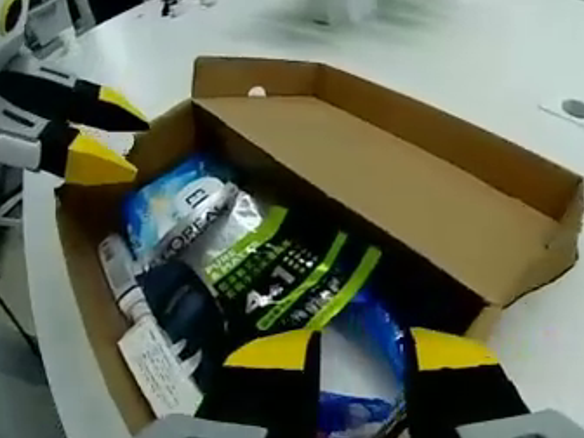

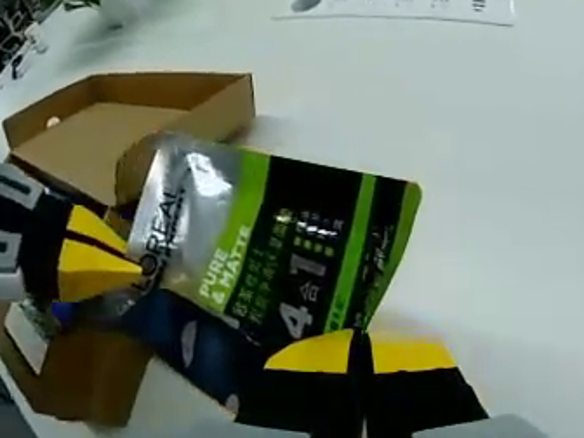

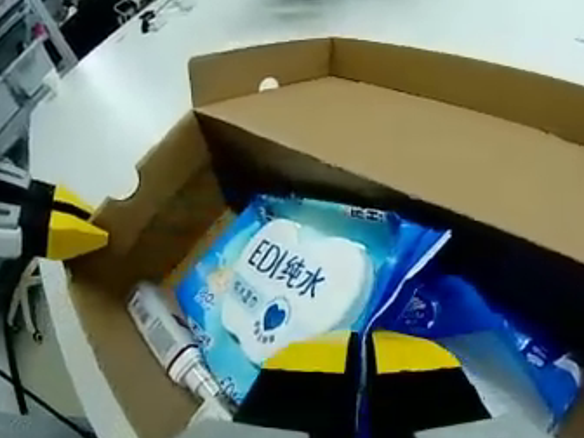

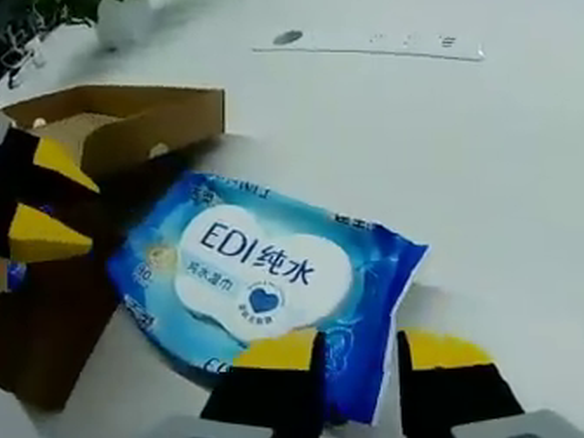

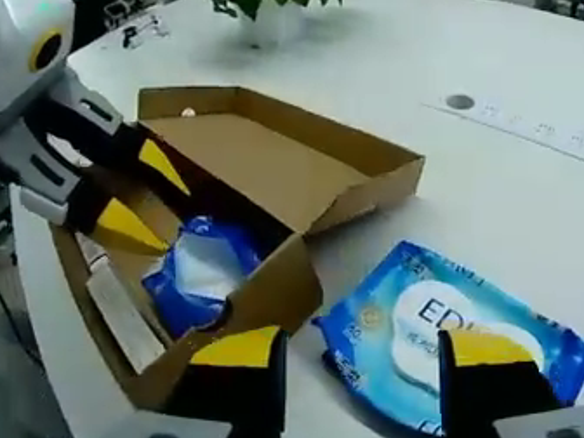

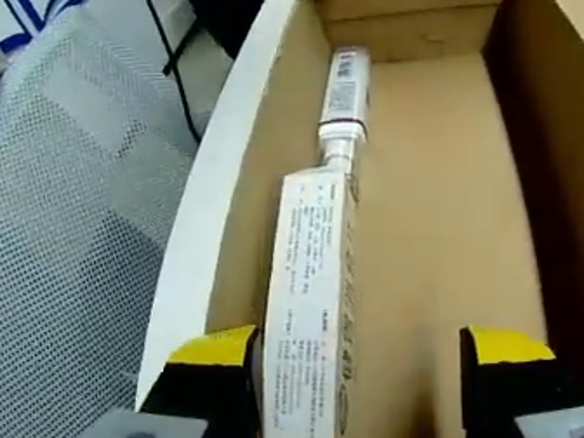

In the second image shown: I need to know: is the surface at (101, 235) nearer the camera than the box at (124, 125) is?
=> Yes
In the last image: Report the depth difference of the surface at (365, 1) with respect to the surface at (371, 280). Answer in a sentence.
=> It's 3.1 cm farther away.
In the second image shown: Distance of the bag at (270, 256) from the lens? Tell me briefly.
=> Somewhere near 15.5 cm.
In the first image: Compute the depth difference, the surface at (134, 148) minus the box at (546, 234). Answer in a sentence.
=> The surface at (134, 148) is farther by 9.6 cm.
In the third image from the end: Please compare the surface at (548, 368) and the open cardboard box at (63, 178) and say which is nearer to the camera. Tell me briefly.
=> Should be the surface at (548, 368).
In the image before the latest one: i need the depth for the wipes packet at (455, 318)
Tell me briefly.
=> 21.9 cm or so.
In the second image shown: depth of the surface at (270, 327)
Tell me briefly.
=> Somewhere near 15.1 cm.
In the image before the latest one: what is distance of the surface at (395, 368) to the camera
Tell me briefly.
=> Depth: 21.1 cm.
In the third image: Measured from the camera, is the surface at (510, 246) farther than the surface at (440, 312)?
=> No
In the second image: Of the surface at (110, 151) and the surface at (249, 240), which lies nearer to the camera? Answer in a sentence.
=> The surface at (249, 240) sits closer.
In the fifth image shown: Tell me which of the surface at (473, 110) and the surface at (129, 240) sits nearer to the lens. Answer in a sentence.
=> The surface at (129, 240) is nearer.
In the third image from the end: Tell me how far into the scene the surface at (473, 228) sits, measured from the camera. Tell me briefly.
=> Somewhere near 21.1 cm.
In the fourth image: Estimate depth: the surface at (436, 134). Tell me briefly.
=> Estimated at 26.7 cm.
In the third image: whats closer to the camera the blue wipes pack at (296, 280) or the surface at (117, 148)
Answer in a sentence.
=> The blue wipes pack at (296, 280) is nearer the lens.
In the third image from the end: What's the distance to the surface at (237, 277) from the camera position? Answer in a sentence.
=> I'd estimate 20.1 cm.
